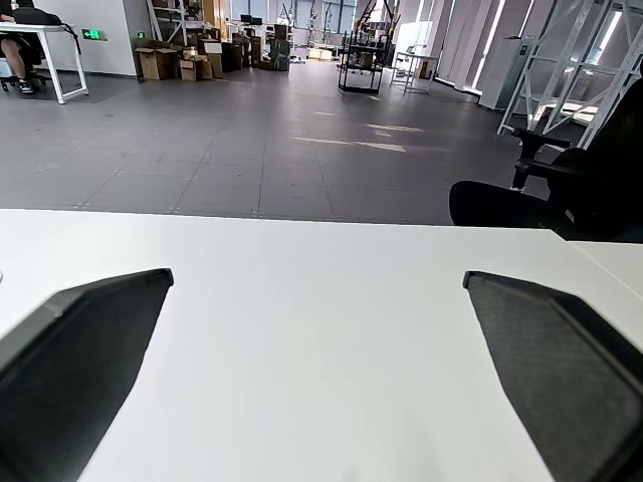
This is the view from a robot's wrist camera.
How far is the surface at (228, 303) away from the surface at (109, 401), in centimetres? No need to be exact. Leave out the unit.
21

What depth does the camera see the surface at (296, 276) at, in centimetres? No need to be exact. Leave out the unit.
33

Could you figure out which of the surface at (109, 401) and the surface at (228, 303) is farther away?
surface at (228, 303)

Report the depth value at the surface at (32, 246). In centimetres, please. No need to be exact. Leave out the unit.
31

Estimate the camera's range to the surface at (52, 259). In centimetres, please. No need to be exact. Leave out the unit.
30

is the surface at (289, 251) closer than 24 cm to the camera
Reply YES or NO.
NO.

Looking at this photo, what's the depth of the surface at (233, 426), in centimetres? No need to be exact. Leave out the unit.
20

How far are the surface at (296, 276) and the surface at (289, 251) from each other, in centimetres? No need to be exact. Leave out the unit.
5

